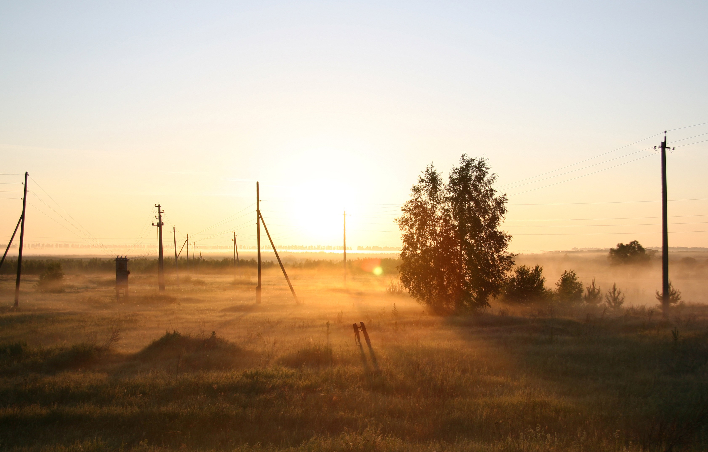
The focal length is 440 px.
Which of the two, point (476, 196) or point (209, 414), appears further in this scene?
point (476, 196)

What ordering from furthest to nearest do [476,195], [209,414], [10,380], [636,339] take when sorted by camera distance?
1. [476,195]
2. [636,339]
3. [10,380]
4. [209,414]

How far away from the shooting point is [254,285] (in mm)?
62062

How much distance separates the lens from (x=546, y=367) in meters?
13.1

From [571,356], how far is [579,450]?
8558mm

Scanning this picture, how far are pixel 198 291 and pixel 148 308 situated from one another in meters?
16.9

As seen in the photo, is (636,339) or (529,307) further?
(529,307)

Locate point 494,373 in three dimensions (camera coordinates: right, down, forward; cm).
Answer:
(398, 421, 1248)

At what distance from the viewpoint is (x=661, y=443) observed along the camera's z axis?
734 centimetres

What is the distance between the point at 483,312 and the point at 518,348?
14699 mm

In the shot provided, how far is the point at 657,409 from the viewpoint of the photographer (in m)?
9.10

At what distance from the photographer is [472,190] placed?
31.6 meters

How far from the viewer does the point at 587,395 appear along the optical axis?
34.1 ft

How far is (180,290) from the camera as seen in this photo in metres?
49.7

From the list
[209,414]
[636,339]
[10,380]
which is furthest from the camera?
[636,339]

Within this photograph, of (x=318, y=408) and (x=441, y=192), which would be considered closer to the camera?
(x=318, y=408)

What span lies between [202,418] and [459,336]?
13499 millimetres

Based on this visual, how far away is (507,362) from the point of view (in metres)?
13.8

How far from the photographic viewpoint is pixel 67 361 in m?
13.6

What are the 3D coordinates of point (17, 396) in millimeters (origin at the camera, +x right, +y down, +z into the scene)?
(-7499, 3795, 9773)

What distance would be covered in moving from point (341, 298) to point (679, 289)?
2392 inches

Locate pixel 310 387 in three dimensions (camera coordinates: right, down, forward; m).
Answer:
(-1.05, 3.94, 10.71)

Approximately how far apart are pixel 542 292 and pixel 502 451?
32.0m
